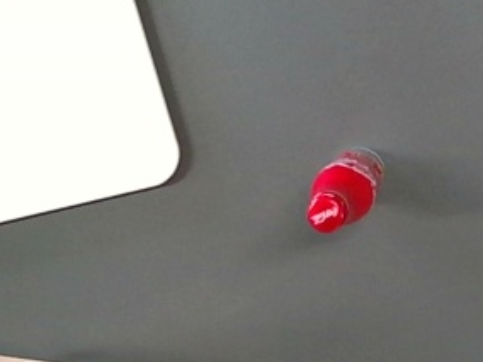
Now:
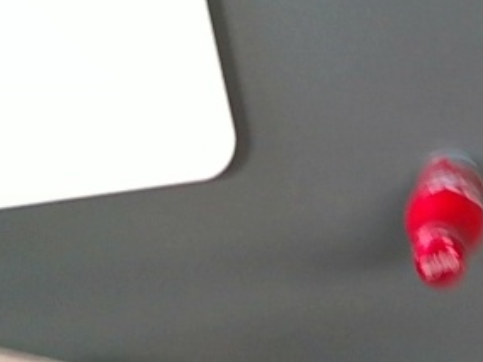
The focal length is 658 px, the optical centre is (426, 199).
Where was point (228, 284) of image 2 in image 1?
[182, 274]
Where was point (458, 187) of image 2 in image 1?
[352, 166]
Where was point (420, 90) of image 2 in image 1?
[325, 98]
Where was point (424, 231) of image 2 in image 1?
[317, 197]
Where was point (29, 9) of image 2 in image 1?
[2, 59]
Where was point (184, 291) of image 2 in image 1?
[146, 283]
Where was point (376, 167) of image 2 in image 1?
[296, 164]
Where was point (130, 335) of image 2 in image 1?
[102, 326]
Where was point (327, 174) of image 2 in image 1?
[256, 173]
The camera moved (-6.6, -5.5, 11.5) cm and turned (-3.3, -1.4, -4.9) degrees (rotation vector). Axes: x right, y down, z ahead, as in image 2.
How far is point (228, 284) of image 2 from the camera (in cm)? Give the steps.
Same point in image 1: (182, 274)
Lens distortion: small
Without the rotation = (182, 274) rotated by (3.3, 1.4, 4.9) degrees = (197, 215)
Disparity in y = 215 − 284 = -69 px
Pixels from centre = 215 − 199 = 16 px
Depth = (focal length × move down − pixels from centre × move ahead) / disparity = (658 × (-5.5) − 16 × 11.5) / (-69) = (-3619 − 184) / (-69) = -3803 / (-69) = 55.1 cm
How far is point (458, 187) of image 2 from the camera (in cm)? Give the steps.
Same point in image 1: (352, 166)
Lens distortion: small
Without the rotation = (352, 166) rotated by (3.3, 1.4, 4.9) degrees = (373, 122)
Disparity in x = 373 − 458 = -85 px
Pixels from centre = 373 − 426 = -53 px
Depth = (focal length × move right − pixels from centre × move ahead) / disparity = (658 × (-6.6) − (-53) × 11.5) / (-85) = (-4342.8 − (-609.5)) / (-85) = -3733.3 / (-85) = 43.9 cm
